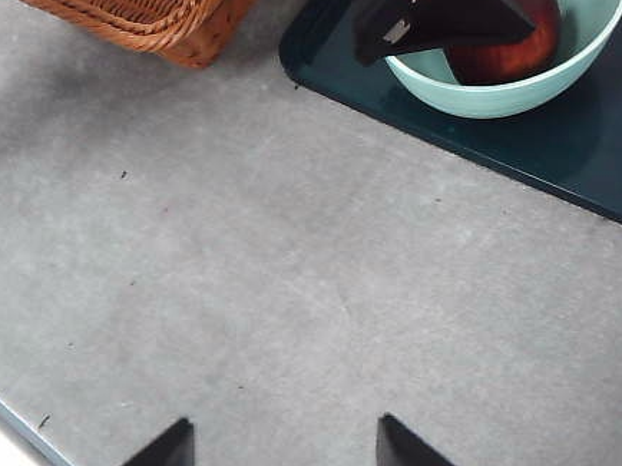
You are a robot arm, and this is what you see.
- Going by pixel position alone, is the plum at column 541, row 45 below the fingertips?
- No
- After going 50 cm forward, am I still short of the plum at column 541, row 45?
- No
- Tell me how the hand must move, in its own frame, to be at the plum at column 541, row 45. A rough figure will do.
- 12 cm to the right; 7 cm up; 22 cm forward
